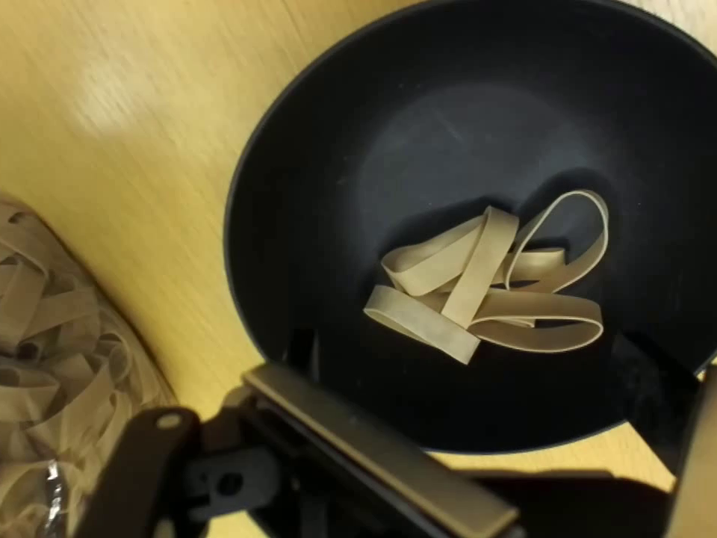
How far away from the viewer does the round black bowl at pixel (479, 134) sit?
21.3 centimetres
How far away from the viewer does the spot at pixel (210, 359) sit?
30.3 centimetres
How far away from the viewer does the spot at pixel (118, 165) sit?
24.5 centimetres
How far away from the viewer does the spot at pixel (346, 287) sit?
24.2 centimetres
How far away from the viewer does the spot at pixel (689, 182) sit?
18.7 centimetres
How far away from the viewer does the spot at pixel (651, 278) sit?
20.9 centimetres
